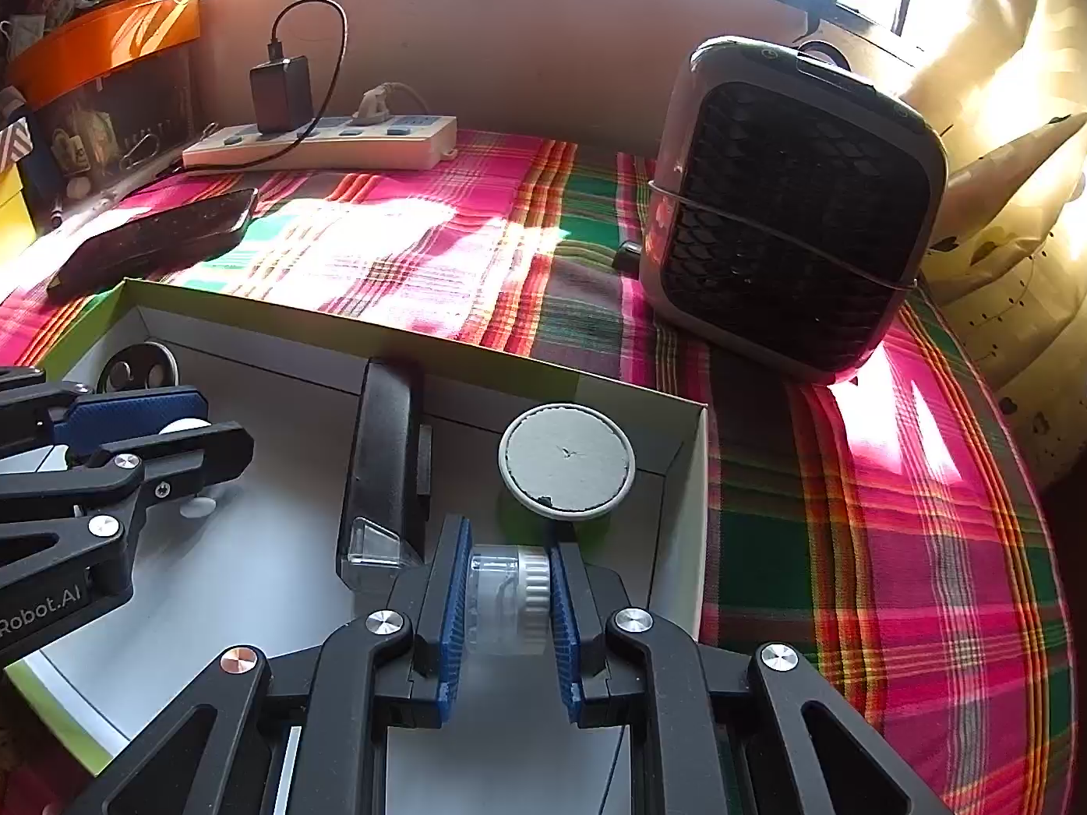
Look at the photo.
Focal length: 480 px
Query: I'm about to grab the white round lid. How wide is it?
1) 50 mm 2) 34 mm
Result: 2) 34 mm
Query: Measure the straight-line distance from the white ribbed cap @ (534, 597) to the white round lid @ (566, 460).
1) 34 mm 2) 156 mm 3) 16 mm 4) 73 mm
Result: 1) 34 mm
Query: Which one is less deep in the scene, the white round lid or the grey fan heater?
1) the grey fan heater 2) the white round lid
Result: 2) the white round lid
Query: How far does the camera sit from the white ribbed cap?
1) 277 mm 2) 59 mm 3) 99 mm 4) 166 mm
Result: 3) 99 mm
